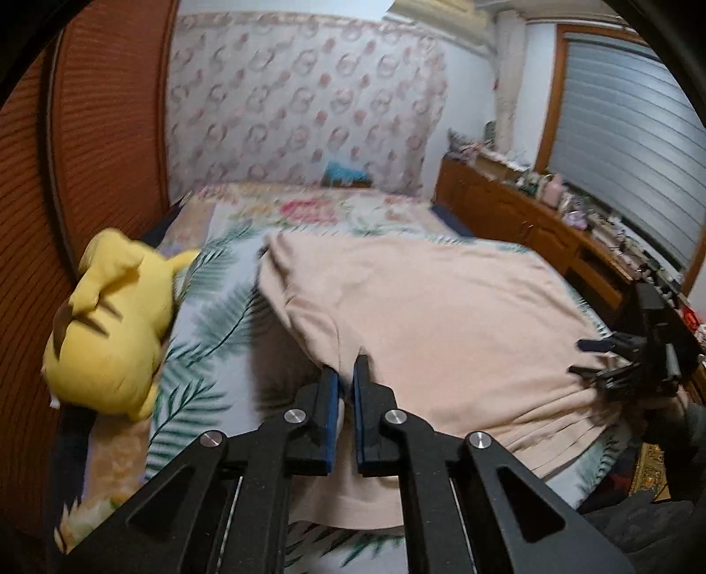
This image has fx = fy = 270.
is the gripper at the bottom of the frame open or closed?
It's closed, or very nearly so, with the cloth pinched between its jaws.
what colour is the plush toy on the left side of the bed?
It's yellow, with some brown stripes.
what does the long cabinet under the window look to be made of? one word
Wood
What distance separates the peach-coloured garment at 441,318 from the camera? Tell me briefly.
The camera is 26.9 centimeters from the peach-coloured garment at 441,318.
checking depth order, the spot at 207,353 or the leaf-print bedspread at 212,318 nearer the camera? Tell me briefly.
It's the spot at 207,353.
